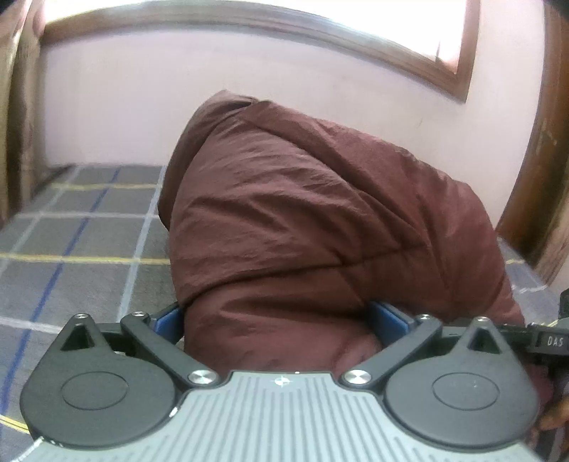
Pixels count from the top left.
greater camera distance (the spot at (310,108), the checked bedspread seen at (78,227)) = the spot at (310,108)
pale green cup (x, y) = pale green cup not found
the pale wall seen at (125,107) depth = 452 mm
